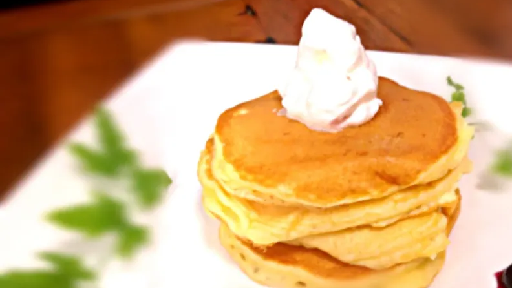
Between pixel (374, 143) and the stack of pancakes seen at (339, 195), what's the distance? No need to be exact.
Approximately 3 cm
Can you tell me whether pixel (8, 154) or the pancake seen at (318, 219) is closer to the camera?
Pixel (8, 154)
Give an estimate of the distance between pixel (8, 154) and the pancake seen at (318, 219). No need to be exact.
Approximately 12 cm
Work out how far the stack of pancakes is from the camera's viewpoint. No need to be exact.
Approximately 31 cm
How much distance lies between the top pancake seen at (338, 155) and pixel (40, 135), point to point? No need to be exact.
Approximately 12 cm
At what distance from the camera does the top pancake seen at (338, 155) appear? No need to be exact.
Approximately 32 cm
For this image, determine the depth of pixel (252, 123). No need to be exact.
Approximately 34 cm
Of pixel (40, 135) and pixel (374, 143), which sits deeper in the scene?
Pixel (374, 143)
